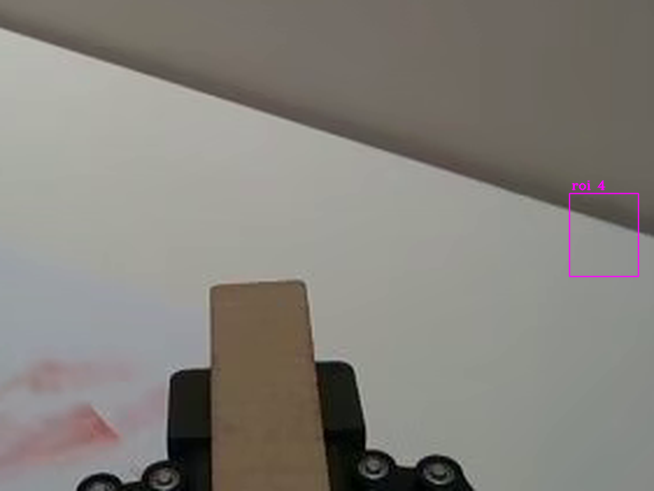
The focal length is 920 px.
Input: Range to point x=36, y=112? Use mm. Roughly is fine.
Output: roughly 392 mm
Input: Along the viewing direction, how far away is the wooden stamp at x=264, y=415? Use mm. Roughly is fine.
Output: roughly 149 mm
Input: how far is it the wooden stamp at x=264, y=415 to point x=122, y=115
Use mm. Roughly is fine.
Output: roughly 277 mm
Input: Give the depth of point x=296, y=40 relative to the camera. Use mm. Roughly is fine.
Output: roughly 396 mm
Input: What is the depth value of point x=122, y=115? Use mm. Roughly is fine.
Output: roughly 399 mm
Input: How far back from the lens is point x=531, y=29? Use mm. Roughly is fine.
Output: roughly 357 mm
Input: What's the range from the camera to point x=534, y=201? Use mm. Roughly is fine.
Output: roughly 394 mm
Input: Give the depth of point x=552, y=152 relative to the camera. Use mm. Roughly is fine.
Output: roughly 390 mm
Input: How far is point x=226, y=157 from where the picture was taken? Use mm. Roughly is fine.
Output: roughly 388 mm
